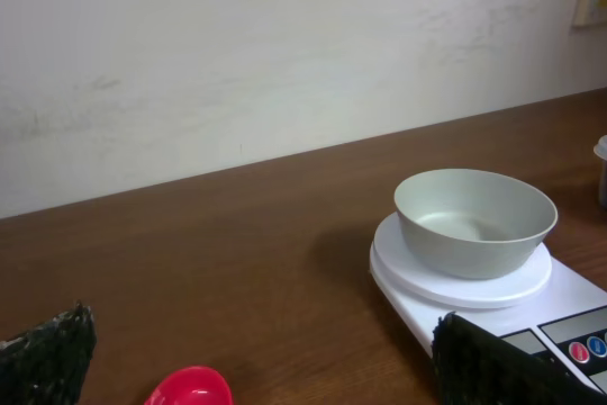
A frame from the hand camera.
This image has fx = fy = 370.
To center on the white bowl near (478, 218), the arm must translate right.
The gap from the gripper tips to the white scale near (537, 307) is around twenty-eight centimetres.
In this image, the depth of the white bowl near (478, 218) is roughly thirty-four centimetres.
